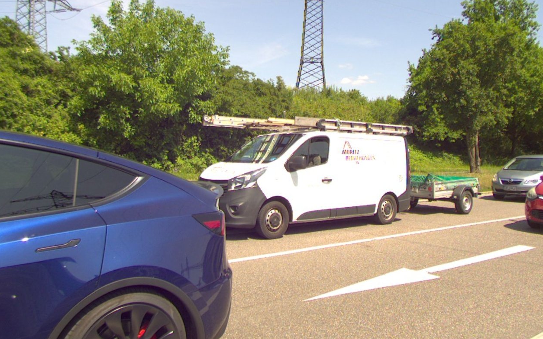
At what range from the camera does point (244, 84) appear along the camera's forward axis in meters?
25.0

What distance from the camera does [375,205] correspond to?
908 centimetres

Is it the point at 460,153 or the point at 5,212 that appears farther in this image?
the point at 460,153

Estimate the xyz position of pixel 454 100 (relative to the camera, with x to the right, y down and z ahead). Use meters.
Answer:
(8.86, -3.24, 21.35)

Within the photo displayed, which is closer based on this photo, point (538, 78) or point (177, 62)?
point (177, 62)

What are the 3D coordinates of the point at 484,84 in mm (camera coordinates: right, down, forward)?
(11757, -4535, 24248)

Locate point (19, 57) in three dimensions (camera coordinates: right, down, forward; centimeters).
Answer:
(-1190, -510, 1954)

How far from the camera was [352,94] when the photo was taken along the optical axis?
40.5 metres

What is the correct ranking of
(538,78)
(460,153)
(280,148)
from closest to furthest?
(280,148), (538,78), (460,153)

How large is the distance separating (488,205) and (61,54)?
1930 cm

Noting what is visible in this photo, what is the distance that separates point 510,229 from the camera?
29.6 ft

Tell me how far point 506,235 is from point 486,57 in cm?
1608

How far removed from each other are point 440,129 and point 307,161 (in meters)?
28.3

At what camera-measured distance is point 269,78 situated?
27306 millimetres

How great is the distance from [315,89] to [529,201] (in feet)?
92.9

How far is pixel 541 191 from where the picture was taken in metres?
8.96

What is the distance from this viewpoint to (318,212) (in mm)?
8124

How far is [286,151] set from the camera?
25.2ft

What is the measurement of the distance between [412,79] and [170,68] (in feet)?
92.3

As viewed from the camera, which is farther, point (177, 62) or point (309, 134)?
point (177, 62)

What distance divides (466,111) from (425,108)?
60.6 ft

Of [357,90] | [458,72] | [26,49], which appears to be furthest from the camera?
[357,90]

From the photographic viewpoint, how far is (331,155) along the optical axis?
8.21m
